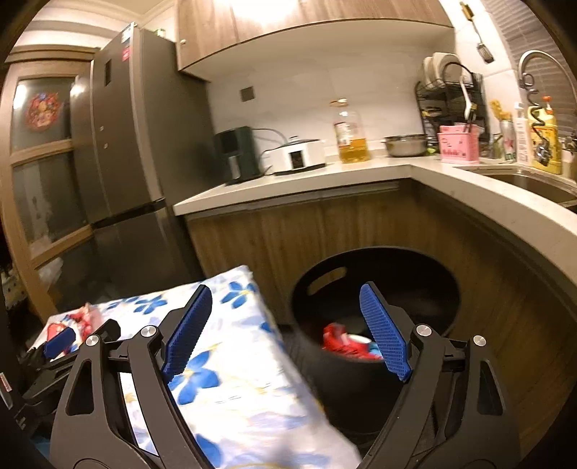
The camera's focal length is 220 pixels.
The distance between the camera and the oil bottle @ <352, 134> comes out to 97.2 cm.
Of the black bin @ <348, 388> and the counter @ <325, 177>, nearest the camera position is the black bin.
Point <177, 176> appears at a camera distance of 93.6 cm.
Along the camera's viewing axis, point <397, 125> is 108.0 cm out.
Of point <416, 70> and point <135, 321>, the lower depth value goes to point <135, 321>.
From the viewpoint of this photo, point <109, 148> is 72.2 cm away.
